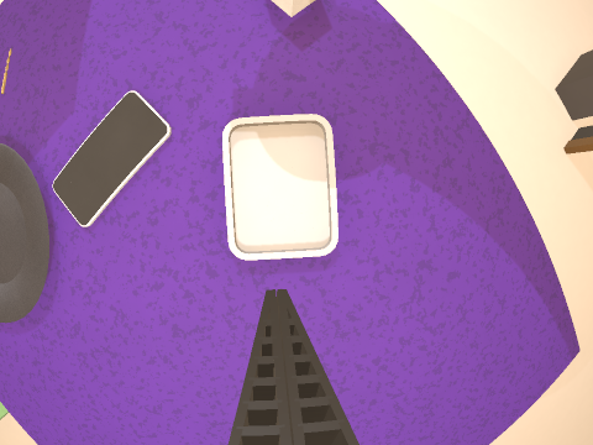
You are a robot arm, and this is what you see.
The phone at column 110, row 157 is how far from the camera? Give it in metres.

I'd say 0.299 m.

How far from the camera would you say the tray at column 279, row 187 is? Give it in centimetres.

Maybe 31.9 cm.

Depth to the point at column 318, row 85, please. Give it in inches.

It's about 12.5 in away.

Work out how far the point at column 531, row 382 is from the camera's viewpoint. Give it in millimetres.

The depth is 369 mm.

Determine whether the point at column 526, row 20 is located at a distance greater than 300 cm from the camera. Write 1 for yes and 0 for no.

0

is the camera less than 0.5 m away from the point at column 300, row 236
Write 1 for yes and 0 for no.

1

